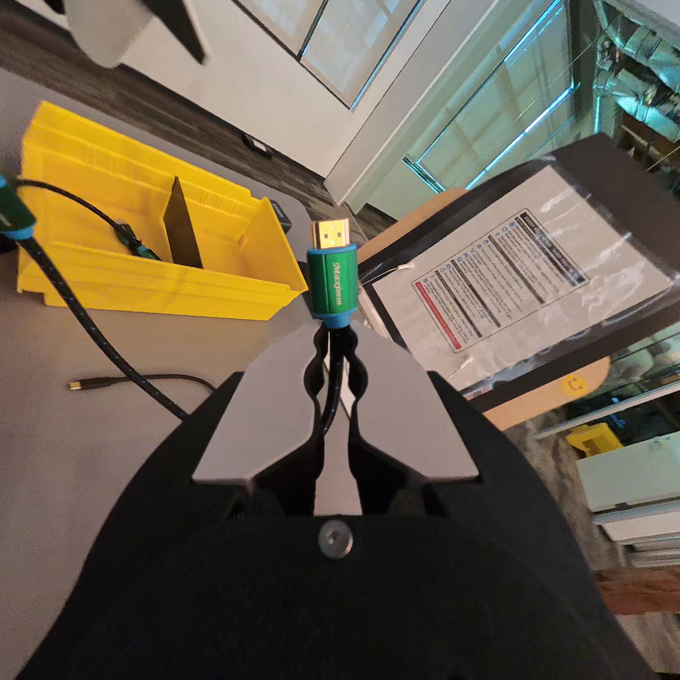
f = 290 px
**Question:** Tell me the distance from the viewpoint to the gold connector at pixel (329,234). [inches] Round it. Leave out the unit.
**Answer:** 4

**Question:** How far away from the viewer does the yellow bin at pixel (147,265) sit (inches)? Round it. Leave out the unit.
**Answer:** 11

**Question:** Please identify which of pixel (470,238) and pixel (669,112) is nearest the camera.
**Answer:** pixel (470,238)

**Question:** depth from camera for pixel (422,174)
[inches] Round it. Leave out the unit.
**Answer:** 167

